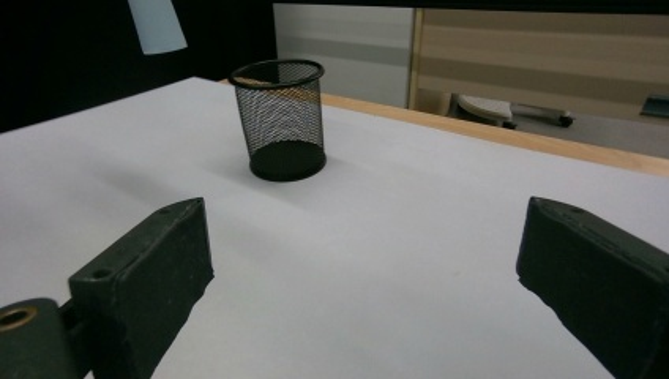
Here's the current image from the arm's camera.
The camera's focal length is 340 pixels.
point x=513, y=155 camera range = 37.1 centimetres
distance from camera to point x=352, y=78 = 164.6 centimetres
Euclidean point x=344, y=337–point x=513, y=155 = 28.3 centimetres
